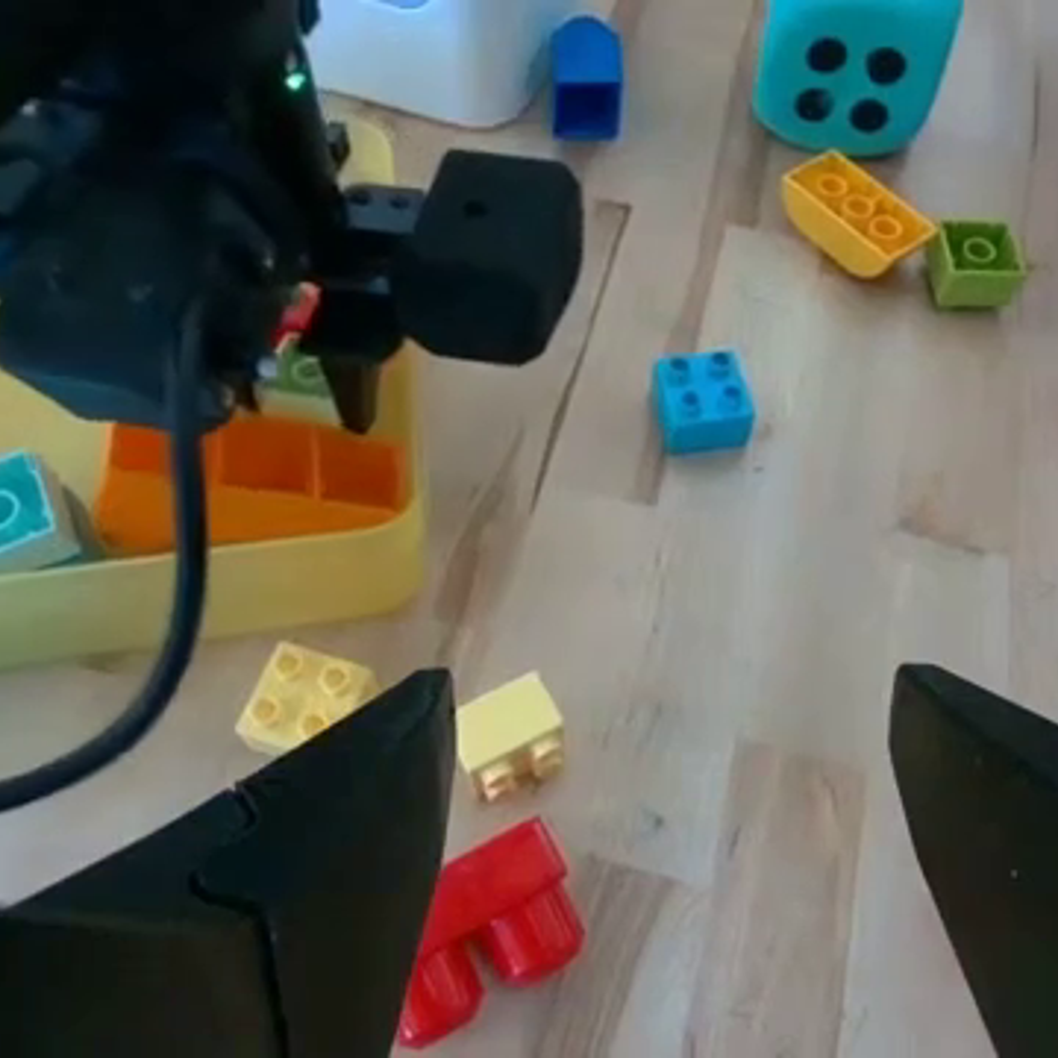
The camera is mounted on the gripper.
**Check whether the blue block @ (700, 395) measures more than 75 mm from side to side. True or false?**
false

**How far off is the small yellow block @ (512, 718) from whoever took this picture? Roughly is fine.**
approximately 283 mm

